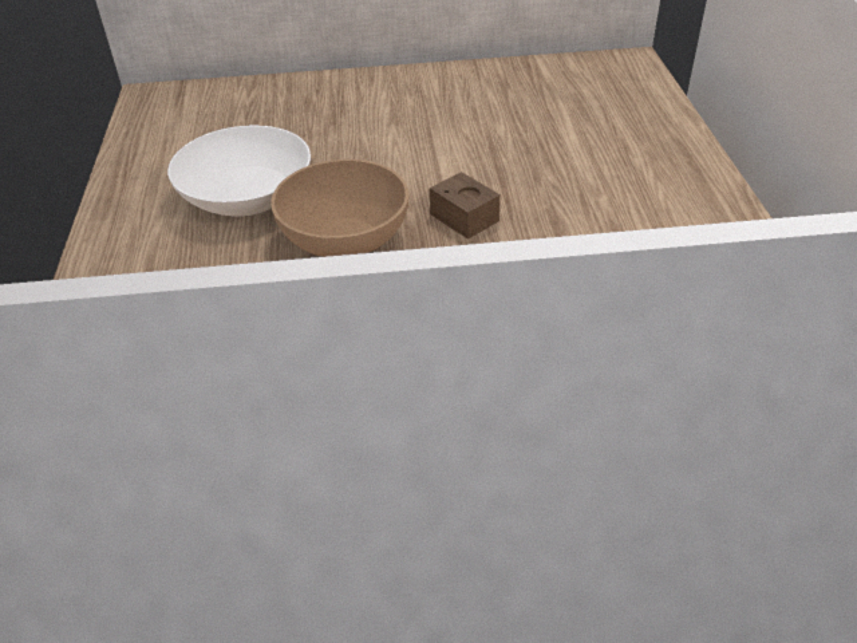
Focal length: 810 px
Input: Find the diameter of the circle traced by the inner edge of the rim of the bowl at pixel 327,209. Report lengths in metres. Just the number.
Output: 0.17
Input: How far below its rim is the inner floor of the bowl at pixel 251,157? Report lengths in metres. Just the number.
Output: 0.05
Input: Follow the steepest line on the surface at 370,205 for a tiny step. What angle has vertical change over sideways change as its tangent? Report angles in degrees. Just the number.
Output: 43
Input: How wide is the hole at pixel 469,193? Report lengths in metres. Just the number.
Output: 0.03
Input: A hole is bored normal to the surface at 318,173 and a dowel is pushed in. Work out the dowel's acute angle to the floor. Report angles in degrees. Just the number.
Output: 11
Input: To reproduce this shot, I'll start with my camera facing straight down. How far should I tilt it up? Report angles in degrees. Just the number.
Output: 47
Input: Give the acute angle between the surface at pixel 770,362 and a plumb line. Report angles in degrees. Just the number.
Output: 0
